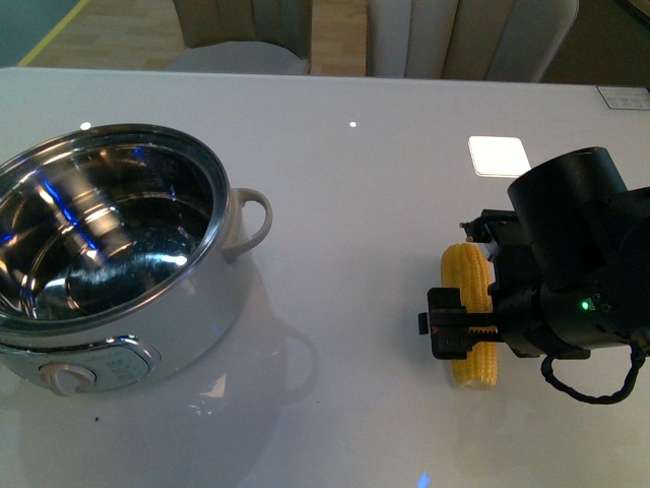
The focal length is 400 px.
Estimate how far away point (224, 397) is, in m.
0.512
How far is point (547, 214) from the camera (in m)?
0.249
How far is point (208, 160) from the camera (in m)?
0.403
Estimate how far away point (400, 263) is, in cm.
52.4
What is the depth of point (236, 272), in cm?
37.9
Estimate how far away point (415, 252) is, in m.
0.497
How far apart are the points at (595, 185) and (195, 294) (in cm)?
32.3
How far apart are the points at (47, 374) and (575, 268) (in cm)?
36.9
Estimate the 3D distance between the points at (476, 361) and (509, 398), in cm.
5.9
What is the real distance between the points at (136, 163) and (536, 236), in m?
0.339
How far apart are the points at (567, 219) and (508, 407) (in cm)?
23.4
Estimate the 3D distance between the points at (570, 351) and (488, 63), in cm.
106.2
